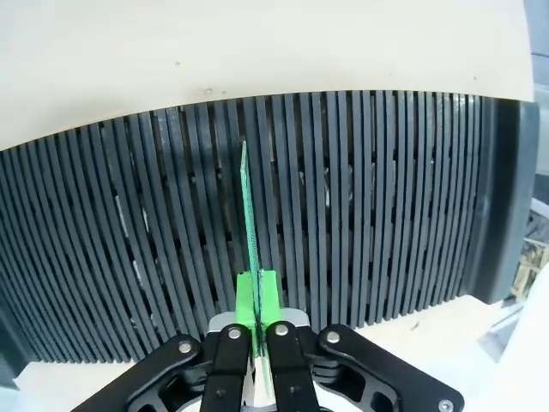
**Question:** Between pixel [57, 312] and pixel [24, 157], what's the distance? [mm] Number only.
**Answer:** 119

**Question:** how far apart pixel [82, 383] and pixel [105, 232]
[mm] Number only.
**Answer:** 188

**Question:** Camera-to-pixel [24, 157] range? [mm] Number only.
**Answer:** 146

**Question:** Quick check: how far is pixel [329, 356] from pixel [458, 271]? [mm] Number only.
**Answer:** 197

**Question:** Depth reading at pixel [105, 232]? [mm] Number only.
**Answer:** 172

